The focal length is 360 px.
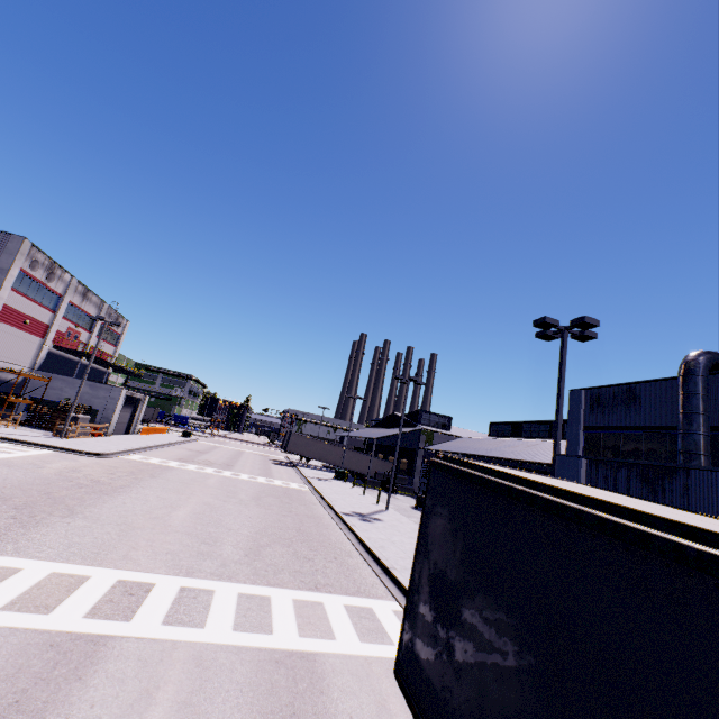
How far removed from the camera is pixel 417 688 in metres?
4.08

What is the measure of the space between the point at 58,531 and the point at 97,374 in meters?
45.6

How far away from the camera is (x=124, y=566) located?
9.29 metres

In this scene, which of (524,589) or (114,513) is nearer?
(524,589)

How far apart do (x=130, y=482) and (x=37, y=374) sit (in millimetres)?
23712

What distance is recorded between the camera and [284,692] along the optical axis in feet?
19.6

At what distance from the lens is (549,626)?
269 cm

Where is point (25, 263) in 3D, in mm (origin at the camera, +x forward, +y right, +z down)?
(30562, -28414, -8166)

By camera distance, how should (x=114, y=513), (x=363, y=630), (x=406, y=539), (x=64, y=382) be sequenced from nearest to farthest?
(x=363, y=630) < (x=114, y=513) < (x=406, y=539) < (x=64, y=382)

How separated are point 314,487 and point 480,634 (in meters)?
29.0

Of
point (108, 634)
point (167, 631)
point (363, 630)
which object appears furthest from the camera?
point (363, 630)

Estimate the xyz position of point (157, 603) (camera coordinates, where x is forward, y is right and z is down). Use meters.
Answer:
(7.88, -4.42, 5.35)

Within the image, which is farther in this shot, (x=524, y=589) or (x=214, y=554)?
(x=214, y=554)

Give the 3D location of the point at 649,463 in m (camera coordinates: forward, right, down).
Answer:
(9.36, 7.56, 2.71)

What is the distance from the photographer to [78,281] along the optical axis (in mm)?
38406

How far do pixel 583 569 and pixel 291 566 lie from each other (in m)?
11.3

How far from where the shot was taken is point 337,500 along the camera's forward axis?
25.7 metres

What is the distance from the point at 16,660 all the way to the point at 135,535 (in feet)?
21.6

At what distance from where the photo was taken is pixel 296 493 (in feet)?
87.3

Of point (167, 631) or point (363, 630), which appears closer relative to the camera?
point (167, 631)

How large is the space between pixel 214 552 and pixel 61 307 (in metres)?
37.5

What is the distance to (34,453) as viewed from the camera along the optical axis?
21438 mm

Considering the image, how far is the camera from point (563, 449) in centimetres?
2812
